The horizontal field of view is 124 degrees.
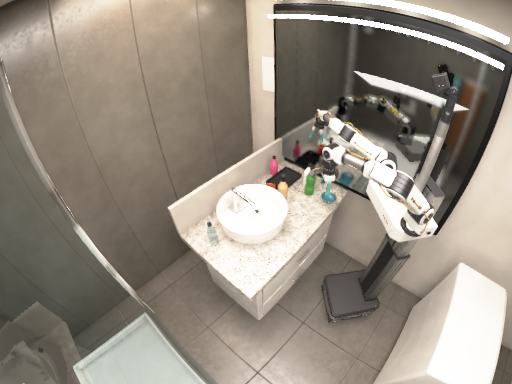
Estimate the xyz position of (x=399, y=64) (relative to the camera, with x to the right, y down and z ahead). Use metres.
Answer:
(0.820, -0.729, 1.040)

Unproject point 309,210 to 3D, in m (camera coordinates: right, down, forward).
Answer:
(0.398, 0.138, 1.726)

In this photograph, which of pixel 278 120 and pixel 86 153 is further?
pixel 278 120

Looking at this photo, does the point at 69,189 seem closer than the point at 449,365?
No

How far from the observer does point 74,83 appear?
987 millimetres

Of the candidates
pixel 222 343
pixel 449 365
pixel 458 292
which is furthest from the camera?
pixel 222 343

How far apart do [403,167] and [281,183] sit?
88.4 centimetres

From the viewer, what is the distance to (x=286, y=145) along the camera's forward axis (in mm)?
2039

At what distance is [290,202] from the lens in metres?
1.799

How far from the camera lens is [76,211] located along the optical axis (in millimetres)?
1324

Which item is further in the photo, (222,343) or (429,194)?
(222,343)

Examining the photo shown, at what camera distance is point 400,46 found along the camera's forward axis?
0.973 meters

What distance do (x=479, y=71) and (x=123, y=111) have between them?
2.123 m

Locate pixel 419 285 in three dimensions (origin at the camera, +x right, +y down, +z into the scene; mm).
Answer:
(1601, 916, 1803)

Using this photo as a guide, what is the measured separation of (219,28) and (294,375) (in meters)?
2.824

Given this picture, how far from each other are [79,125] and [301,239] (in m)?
1.614

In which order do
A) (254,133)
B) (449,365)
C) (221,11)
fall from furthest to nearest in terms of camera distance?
(254,133) > (221,11) > (449,365)

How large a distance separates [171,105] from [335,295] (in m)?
1.994

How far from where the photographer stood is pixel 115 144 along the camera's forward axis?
1385 millimetres

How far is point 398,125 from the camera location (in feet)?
4.101

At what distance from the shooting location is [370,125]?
1394 millimetres

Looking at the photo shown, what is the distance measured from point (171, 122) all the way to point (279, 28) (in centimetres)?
107.0

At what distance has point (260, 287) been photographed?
1.283m
